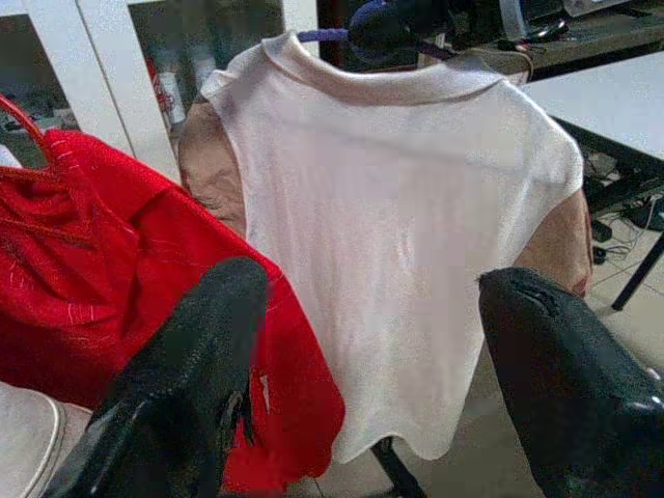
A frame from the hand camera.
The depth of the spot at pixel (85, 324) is 30.4 centimetres.
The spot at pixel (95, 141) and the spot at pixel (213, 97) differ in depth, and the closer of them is the spot at pixel (95, 141).
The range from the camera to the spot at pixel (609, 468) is 6.1 centimetres.
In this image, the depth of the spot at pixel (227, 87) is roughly 41.8 centimetres.
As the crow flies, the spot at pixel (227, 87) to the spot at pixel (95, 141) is 20.5 centimetres.
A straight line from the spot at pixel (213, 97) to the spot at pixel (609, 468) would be 44.1 centimetres long.
